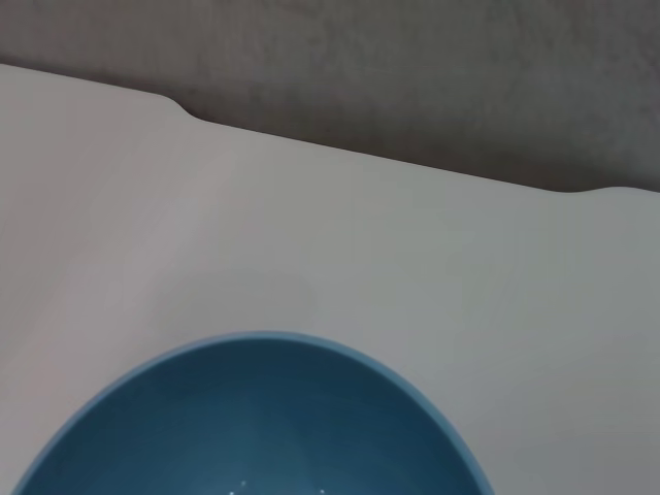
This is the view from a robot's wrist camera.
Is pixel (534, 414) more distant from the camera than 20 centimetres?
Options: No | Yes
Yes
What's the camera depth reading for pixel (584, 284)?
Options: 41.6 centimetres | 130.0 centimetres | 23.5 centimetres | 73.6 centimetres
41.6 centimetres
How much greater is the camera distance to pixel (480, 202) than to pixel (370, 340)?
Options: 9.3 centimetres | 13.3 centimetres | 19.2 centimetres
9.3 centimetres
Okay, pixel (559, 165) versus pixel (173, 278): which one's closer to the camera?
Options: pixel (173, 278) | pixel (559, 165)
pixel (173, 278)
Give me the depth of pixel (403, 52).
Options: 16.7 centimetres | 48.1 centimetres | 28.4 centimetres | 9.9 centimetres
48.1 centimetres
I need the actual distance from pixel (534, 414) to pixel (173, 278), not the on-screen one.
Options: 13.4 centimetres | 43.6 centimetres | 7.5 centimetres | 24.2 centimetres
24.2 centimetres
Let me check the distance from pixel (480, 202) to pixel (559, 165).
Options: 8.2 centimetres | 3.2 centimetres | 5.1 centimetres | 2.0 centimetres
8.2 centimetres
